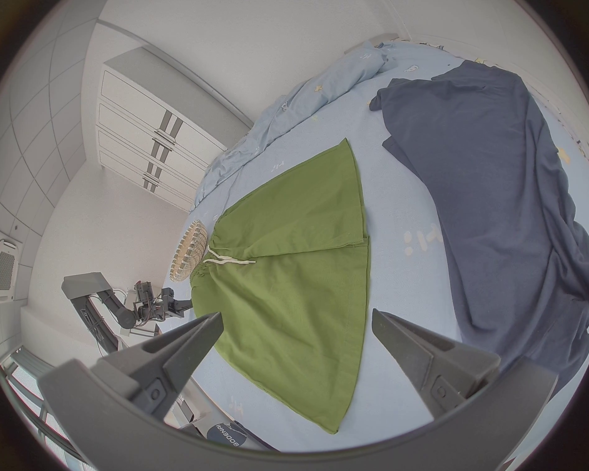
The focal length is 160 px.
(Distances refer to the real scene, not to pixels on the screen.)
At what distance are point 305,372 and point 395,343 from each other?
17.7 centimetres

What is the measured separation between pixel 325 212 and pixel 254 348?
0.874 feet

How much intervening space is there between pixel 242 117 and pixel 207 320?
1941 mm

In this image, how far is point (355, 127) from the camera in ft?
1.085

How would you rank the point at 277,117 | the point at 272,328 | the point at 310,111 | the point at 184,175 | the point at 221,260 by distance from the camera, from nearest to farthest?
the point at 272,328, the point at 221,260, the point at 310,111, the point at 277,117, the point at 184,175

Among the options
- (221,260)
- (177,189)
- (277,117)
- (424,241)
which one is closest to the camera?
(424,241)

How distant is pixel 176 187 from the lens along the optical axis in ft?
5.800

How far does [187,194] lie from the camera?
189.2 cm

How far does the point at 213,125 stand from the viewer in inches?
46.42

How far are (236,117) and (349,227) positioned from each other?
6.093ft

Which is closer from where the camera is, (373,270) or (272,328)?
(373,270)

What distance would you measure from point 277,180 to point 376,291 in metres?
0.358

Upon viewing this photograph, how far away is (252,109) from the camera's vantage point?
1380mm

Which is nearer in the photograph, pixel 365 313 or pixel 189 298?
pixel 365 313

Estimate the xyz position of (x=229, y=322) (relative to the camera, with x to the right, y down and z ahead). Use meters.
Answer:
(-0.140, 0.187, 0.309)

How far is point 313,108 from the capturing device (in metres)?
0.507

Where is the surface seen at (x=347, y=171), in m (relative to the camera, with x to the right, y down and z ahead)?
(0.101, -0.120, 0.285)

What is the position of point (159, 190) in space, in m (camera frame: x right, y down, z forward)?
(-1.913, -0.637, 1.829)

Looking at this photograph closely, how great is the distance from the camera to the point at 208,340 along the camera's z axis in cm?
7.0

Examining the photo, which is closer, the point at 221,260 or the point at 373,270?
the point at 373,270

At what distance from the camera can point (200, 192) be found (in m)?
1.080

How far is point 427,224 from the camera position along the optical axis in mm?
166

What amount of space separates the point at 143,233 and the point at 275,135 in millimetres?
2714
